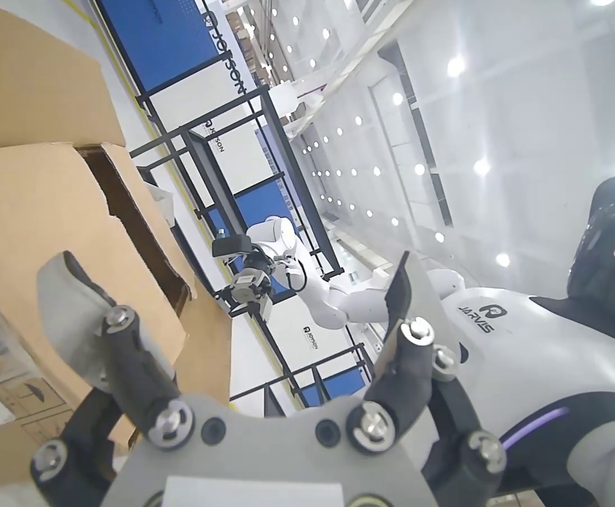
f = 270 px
<question>Estimate the distance that separates point <509, 191> and point <474, 461>. Give it in metres. Answer in JSON.</question>
<answer>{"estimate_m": 5.73}</answer>
<question>How far into the scene is point <338, 373>, counting from the camera? Give it in metres. Answer in JSON.</question>
<answer>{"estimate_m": 3.63}</answer>
<question>So how far away from us is point <533, 111> in this picture? Give it in metres. Answer in JSON.</question>
<answer>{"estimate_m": 3.83}</answer>
<question>If I'm looking through this camera, how far away is point <474, 461>? Give it in metres. Answer in JSON.</question>
<answer>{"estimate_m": 0.07}</answer>
<question>how far behind point <225, 47>, depth-wise, is point <190, 170>? Give it in metres. Answer in JSON.</question>
<answer>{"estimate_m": 0.45}</answer>
